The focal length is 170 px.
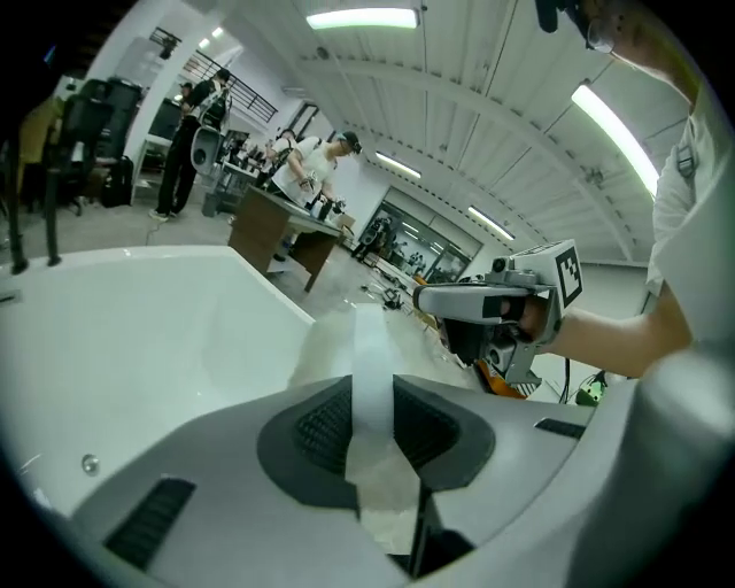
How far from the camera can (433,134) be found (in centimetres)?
218.6

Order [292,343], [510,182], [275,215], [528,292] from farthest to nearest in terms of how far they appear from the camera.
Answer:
1. [510,182]
2. [275,215]
3. [292,343]
4. [528,292]

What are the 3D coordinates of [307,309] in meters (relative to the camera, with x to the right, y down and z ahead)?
(-0.593, 0.172, 1.569)

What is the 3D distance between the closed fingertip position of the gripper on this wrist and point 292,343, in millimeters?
464

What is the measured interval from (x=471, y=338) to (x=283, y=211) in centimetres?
107.0

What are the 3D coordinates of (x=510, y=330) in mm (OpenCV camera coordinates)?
(178, 50, 182)

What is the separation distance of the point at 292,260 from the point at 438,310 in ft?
5.82

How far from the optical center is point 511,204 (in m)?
2.54

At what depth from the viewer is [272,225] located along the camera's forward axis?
91.8 cm

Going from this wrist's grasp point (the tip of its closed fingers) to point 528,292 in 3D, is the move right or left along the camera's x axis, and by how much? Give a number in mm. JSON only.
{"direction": "right", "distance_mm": 163}

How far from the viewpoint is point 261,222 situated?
3.044ft

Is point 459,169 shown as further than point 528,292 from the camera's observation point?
Yes

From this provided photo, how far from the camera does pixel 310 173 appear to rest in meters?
1.29

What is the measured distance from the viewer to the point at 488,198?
2847mm

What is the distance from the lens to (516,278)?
0.17 m

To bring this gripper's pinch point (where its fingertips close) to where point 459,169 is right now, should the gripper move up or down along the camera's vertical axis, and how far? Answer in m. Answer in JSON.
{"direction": "up", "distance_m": 2.385}

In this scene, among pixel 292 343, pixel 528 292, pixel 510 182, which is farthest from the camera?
pixel 510 182

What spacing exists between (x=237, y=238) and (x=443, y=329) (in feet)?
4.39

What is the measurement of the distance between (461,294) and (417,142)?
3.89 meters

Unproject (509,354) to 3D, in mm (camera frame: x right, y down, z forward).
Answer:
(165, 75, 166)

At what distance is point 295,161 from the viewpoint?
1170 millimetres

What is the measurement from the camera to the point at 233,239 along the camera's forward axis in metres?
1.00

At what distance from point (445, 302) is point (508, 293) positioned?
6.9cm

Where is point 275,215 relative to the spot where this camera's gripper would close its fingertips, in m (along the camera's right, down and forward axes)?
(-0.571, -0.504, 0.792)

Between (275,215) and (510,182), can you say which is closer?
(275,215)

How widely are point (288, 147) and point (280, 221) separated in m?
1.80

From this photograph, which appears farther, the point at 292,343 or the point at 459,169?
the point at 459,169
